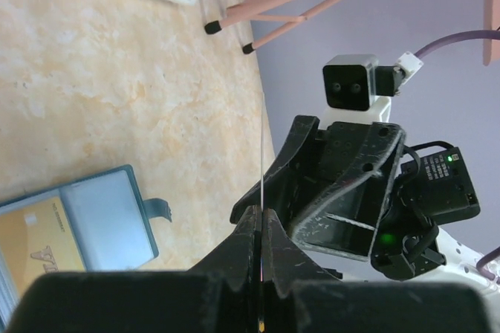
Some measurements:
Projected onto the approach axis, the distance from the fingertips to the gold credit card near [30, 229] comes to 4.2 cm.
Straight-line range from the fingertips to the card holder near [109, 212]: 20.7 cm.
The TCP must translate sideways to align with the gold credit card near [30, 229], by 17.3 cm left.
